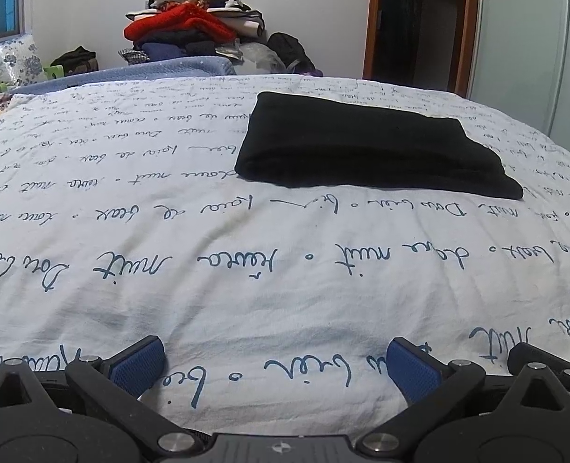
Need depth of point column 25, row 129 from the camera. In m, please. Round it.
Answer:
Maybe 0.48 m.
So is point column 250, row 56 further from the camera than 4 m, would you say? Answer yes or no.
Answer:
No.
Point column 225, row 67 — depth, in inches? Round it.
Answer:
That's 48 in.
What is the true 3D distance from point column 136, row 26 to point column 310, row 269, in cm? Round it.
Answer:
Roughly 243 cm.
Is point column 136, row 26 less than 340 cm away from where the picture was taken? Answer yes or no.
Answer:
Yes.
